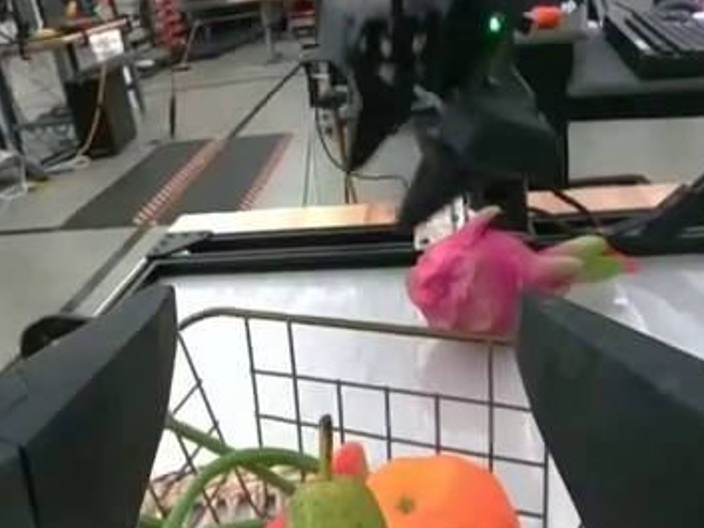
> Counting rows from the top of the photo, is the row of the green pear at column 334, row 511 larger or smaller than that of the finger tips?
larger
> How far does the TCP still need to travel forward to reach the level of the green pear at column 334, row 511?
81mm
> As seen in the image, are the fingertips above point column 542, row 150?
no
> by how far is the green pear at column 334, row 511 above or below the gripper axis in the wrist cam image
127mm down
